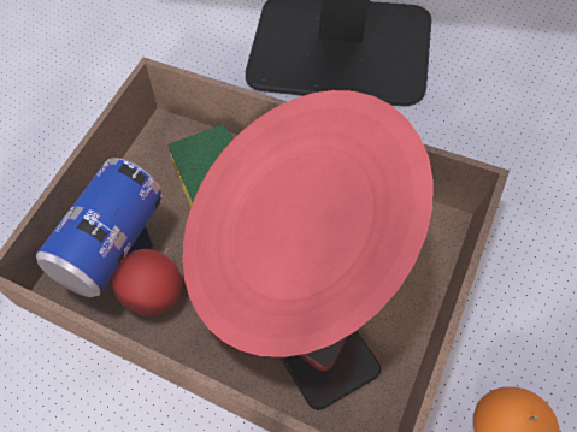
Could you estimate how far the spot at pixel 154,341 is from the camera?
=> 0.50 metres
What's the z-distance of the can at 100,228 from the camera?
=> 0.44 metres
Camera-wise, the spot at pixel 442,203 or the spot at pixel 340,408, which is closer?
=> the spot at pixel 340,408
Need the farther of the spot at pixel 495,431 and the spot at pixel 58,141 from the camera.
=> the spot at pixel 58,141
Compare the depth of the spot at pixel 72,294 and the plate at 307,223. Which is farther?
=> the spot at pixel 72,294
